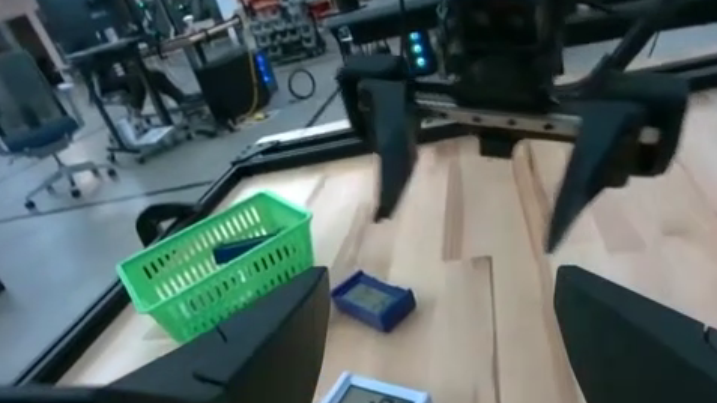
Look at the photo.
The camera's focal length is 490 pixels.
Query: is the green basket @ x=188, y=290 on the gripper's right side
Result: No
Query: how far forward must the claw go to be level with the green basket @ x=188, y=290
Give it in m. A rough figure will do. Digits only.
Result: 0.22
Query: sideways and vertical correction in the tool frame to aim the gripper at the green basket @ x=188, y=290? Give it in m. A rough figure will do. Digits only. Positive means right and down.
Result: (-0.17, 0.14)
